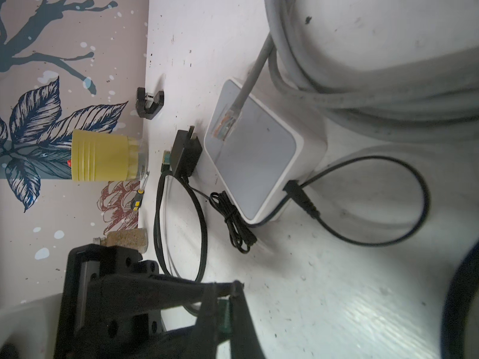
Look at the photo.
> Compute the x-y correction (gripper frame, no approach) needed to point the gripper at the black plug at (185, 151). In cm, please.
left by 4.4 cm / up by 0.1 cm
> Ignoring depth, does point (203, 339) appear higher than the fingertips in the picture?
no
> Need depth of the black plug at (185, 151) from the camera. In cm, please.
24.8 cm
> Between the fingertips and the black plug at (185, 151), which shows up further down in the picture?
the fingertips
